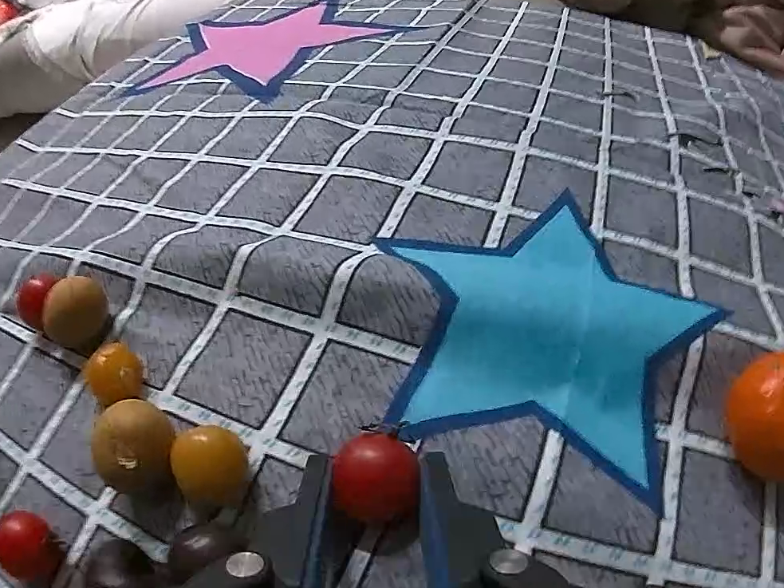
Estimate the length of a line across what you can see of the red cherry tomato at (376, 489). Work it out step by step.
Real size ≈ 2.4 cm
Opposite edges: (376, 429), (376, 525)
Apparent size = 525 - 429 = 96 px
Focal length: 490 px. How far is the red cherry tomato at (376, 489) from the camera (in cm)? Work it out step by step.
Depth = focal length × real size / apparent size = 490 × 2.4 / 96 = 12.2 cm
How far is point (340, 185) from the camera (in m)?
0.205
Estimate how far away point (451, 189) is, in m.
0.199
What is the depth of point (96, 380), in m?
0.142
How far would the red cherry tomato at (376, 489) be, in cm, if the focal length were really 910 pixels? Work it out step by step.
Depth = focal length × real size / apparent size = 910 × 2.4 / 96 = 22.8 cm
